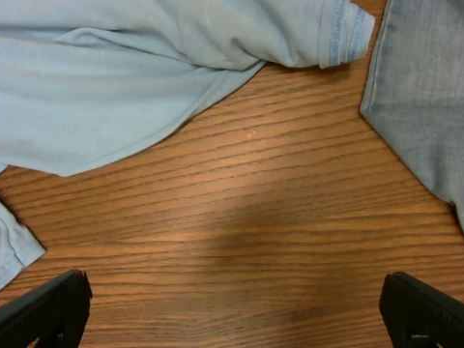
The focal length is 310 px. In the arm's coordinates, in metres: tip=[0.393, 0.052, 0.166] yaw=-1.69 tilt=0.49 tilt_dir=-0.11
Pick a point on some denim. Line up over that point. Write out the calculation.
Denim: pixel (441, 107)
Going straight down, the gripper lands at: (237, 225)
Error right in the image ≈ 0.168 m
Error up in the image ≈ 0.099 m
Image right, in the arm's axes = (cos(yaw), sin(yaw)) = (cos(-1.69), sin(-1.69)) = (-0.119, -0.993)
Image up, in the arm's axes = (-sin(yaw), cos(yaw)) = (0.993, -0.119)
Move = error right × image right + error up × image up = 0.168 × (-0.119, -0.993) + 0.099 × (0.993, -0.119) = (0.078, -0.179) m
Goal = tip + move = (0.393, 0.052) + (0.078, -0.179) = (0.471, -0.127) m
Distance to move = √(0.078² + (-0.179)²) = 0.195 m
Lined up to begin with (within 0.02 m)? 0.195 ≥ 0.02, so no
